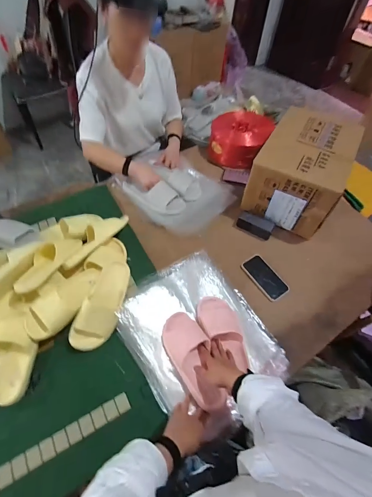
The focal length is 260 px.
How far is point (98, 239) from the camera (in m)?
0.82
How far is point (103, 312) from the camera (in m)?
0.71
